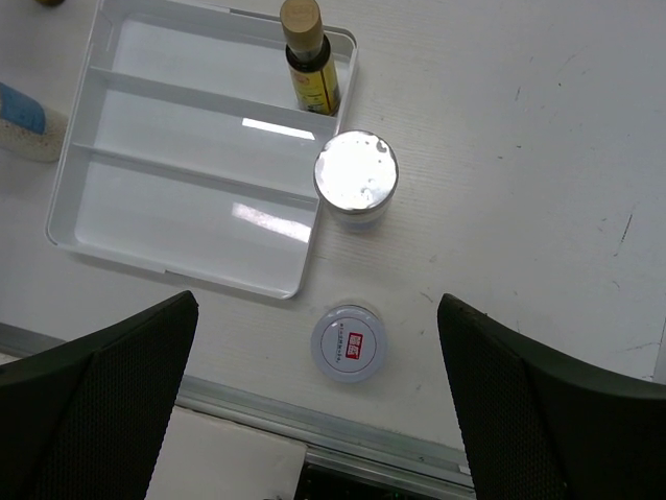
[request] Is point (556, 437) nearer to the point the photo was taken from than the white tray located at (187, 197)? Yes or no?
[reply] yes
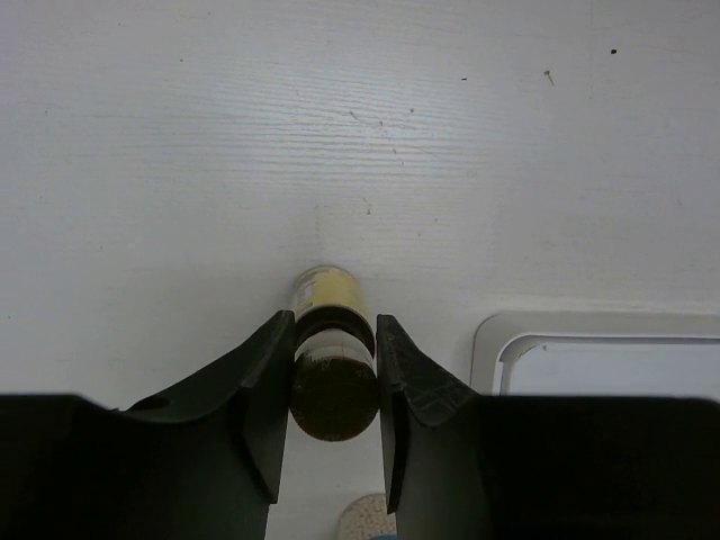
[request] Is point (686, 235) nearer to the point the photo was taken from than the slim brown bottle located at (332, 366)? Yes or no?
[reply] no
